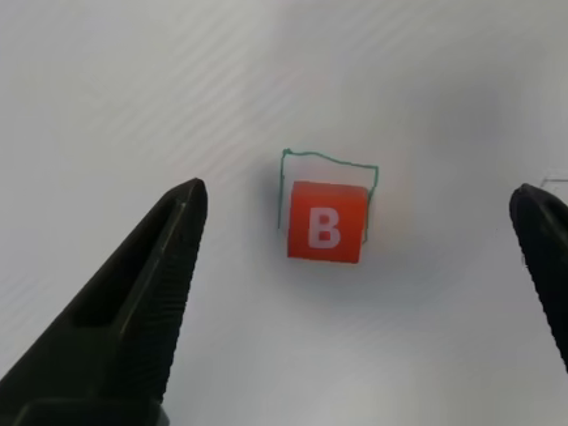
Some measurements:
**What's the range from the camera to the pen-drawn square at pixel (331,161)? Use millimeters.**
173

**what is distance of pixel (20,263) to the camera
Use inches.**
8.0

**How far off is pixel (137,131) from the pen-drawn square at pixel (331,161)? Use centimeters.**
7.9

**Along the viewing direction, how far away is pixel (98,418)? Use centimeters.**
6.4

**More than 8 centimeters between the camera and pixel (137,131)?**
yes

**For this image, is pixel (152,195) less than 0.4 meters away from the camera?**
yes

